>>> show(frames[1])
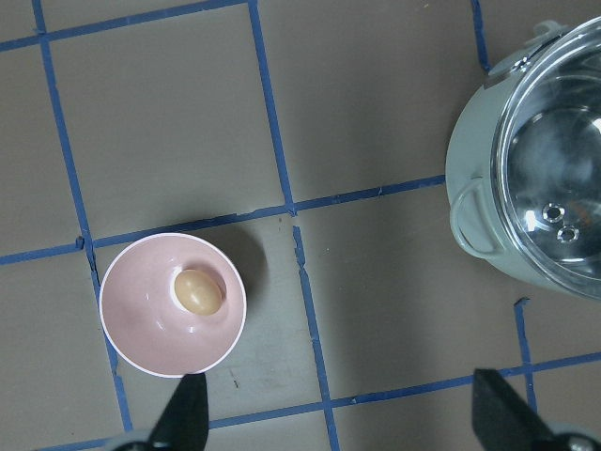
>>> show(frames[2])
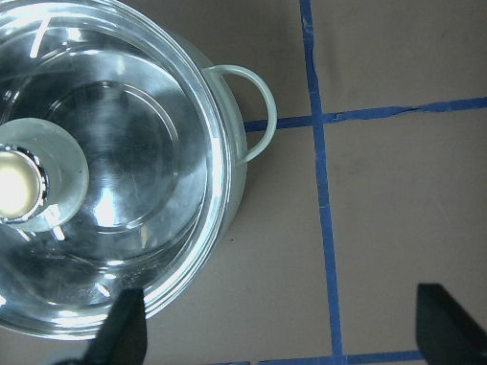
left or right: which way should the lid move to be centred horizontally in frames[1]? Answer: left
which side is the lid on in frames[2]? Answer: left
